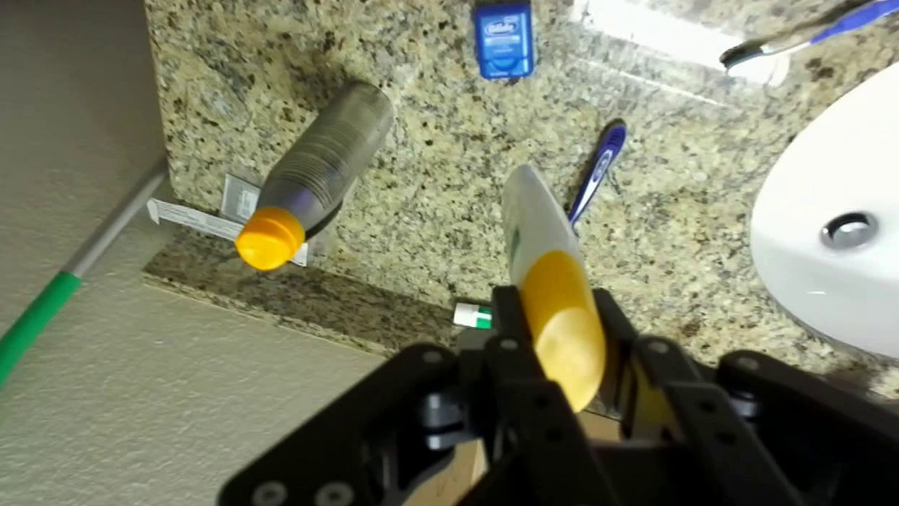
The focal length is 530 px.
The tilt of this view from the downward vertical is 42°.
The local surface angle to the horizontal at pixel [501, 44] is 6°.
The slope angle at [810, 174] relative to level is 3°.
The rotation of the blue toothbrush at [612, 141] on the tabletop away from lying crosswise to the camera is 77°.
